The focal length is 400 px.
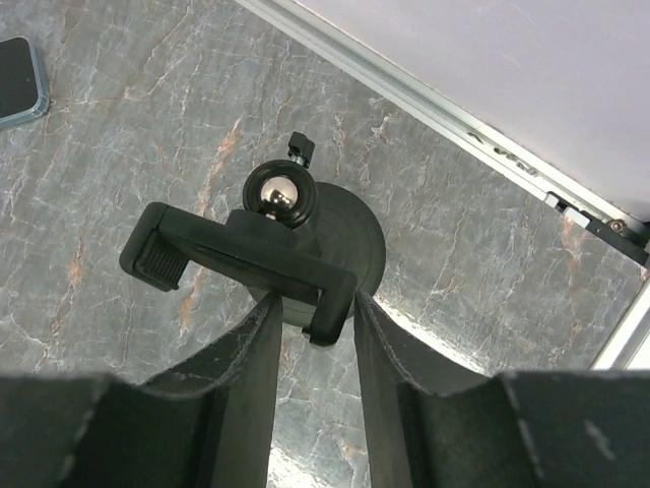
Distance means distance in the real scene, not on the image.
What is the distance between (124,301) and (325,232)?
17.2cm

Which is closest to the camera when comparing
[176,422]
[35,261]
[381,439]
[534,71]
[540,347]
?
[176,422]

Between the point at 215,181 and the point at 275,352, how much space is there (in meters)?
0.229

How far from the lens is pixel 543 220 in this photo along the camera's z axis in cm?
30.8

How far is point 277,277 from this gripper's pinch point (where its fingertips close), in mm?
31

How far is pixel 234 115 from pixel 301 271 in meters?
0.251

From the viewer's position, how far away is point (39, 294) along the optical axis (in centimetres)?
32.3

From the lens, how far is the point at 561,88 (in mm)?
263

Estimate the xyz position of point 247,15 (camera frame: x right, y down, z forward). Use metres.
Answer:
(-0.067, -0.200, 0.344)

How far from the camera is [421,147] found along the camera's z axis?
1.052 ft

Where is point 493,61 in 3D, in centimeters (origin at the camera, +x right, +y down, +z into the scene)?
(11.9, -12.9, 27.7)

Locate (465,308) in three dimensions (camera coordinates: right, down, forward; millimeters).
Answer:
(109, 48, 303)

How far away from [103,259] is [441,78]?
12.23 inches

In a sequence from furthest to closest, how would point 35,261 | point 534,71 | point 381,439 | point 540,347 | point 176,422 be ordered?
1. point 35,261
2. point 540,347
3. point 534,71
4. point 381,439
5. point 176,422

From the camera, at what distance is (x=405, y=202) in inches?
12.43

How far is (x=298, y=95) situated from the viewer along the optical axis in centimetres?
33.2

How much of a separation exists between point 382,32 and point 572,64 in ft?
0.468

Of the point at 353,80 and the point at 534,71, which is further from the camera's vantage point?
the point at 353,80

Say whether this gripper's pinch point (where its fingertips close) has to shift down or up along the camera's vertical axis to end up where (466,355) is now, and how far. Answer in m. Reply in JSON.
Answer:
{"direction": "down", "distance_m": 0.062}

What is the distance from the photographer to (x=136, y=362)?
0.311 meters

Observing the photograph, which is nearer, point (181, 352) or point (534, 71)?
point (534, 71)

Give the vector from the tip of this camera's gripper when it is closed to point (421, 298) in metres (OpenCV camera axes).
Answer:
(0.078, 0.020, 0.157)

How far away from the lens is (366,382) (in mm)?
112

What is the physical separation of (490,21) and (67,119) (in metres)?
0.343

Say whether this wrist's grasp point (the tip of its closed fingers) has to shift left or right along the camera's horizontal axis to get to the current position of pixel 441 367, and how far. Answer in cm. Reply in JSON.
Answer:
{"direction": "right", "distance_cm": 2.5}

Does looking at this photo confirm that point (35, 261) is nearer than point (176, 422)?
No

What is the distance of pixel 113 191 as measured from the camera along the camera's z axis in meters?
0.330
